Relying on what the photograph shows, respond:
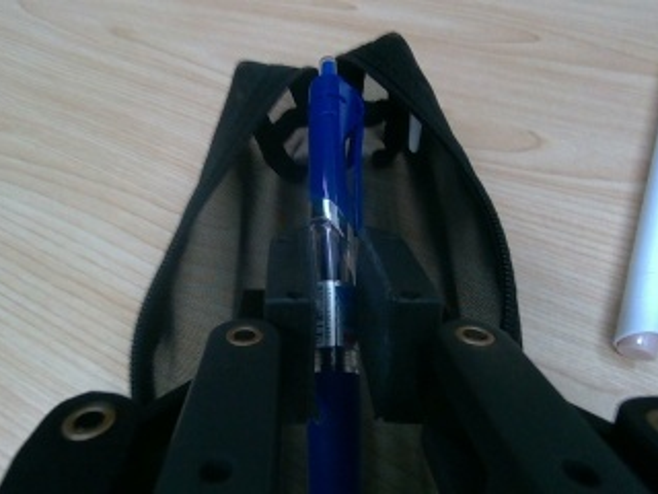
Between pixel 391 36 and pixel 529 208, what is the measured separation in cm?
9.0

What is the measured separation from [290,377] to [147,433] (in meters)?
0.03

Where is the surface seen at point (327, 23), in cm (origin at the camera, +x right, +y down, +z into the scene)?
(-0.1, -12.6, 25.2)

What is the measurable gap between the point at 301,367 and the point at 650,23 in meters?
0.25

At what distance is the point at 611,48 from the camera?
0.22 meters

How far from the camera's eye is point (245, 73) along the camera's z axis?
144 millimetres

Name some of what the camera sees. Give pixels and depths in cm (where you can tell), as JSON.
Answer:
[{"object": "open black pouch", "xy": [204, 206]}, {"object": "blue pen", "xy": [327, 194], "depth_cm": 11.8}]

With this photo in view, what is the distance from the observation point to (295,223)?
0.19 metres

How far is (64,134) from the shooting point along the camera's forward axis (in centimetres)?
23.3

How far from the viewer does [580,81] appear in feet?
0.71

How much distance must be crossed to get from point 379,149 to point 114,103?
0.497 ft

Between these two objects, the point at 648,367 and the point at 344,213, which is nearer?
the point at 344,213

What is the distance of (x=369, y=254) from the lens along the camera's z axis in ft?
0.32

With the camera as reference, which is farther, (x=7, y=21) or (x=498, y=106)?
(x=7, y=21)

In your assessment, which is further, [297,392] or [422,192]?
[422,192]

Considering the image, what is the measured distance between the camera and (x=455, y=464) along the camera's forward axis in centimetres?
6.8

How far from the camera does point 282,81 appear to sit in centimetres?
13.6

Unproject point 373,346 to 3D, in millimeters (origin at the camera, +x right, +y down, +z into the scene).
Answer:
(8, 19, 86)
